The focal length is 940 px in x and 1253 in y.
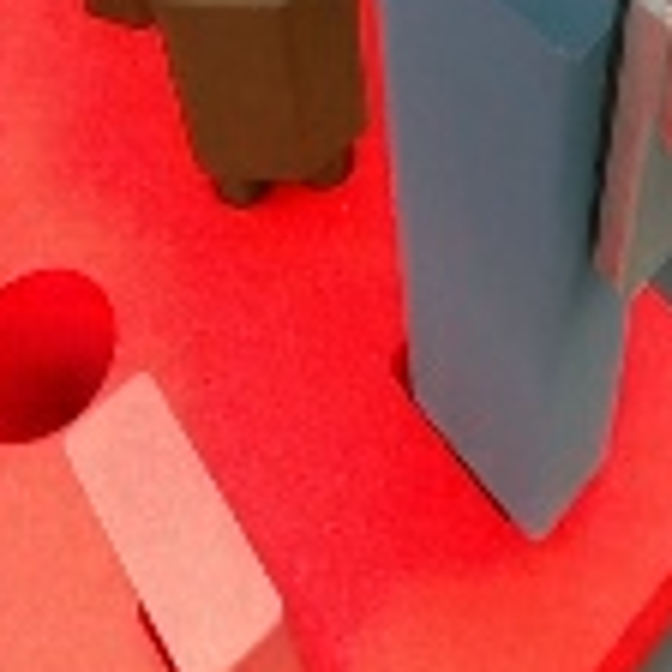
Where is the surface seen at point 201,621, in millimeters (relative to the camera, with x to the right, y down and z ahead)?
(-18, 30, 136)

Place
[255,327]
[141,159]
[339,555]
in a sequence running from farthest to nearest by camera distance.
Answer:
1. [141,159]
2. [255,327]
3. [339,555]

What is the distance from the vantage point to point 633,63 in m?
0.111

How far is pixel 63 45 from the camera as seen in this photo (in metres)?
0.264

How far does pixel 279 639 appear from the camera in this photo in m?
0.138

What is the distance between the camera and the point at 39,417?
0.255 metres

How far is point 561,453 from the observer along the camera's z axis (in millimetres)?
169

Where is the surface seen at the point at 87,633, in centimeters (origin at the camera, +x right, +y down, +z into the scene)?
(-4.8, 4.3, 19.3)

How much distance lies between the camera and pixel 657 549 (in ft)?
0.606

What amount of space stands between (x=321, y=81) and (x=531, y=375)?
8.1 cm

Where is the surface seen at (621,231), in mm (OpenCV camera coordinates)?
(39, -11, 125)

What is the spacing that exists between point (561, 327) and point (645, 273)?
0.048 ft

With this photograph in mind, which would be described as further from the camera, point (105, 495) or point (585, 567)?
point (585, 567)

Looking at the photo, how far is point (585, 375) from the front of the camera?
0.159 meters

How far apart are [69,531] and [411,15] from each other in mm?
115

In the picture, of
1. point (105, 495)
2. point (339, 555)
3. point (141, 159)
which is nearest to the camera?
point (105, 495)

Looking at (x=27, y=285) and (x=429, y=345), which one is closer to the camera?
(x=429, y=345)

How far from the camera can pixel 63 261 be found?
0.762ft

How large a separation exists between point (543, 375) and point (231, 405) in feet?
0.273

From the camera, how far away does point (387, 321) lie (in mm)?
215

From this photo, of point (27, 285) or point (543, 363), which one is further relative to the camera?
point (27, 285)

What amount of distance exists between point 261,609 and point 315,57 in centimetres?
9.9
